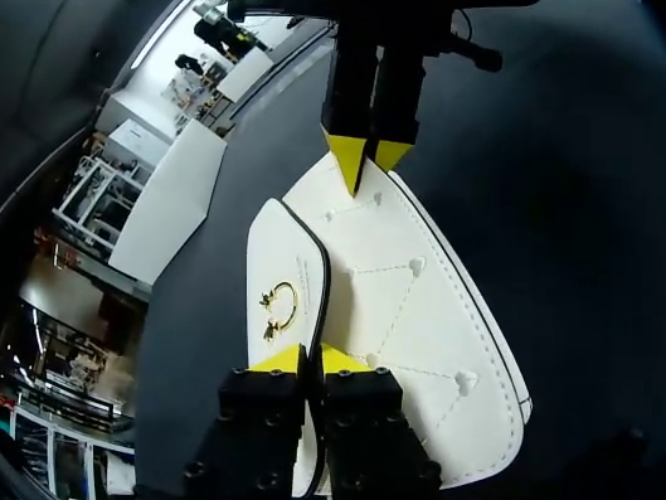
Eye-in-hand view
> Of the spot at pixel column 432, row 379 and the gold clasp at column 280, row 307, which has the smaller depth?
spot at pixel column 432, row 379
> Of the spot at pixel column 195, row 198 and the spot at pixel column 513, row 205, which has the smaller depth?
spot at pixel column 513, row 205
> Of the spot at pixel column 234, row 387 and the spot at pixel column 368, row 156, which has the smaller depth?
spot at pixel column 234, row 387
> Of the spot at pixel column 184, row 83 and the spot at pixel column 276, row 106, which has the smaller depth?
spot at pixel column 276, row 106
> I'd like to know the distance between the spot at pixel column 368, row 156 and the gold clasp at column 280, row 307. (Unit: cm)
10
